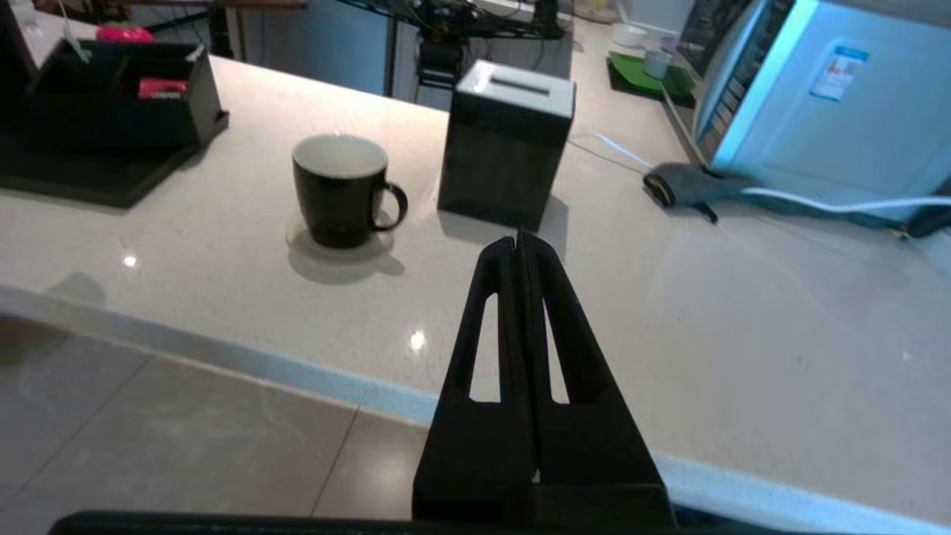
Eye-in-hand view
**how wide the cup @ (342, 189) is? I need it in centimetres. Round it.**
10 centimetres

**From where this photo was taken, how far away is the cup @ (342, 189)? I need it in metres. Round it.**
0.44 metres

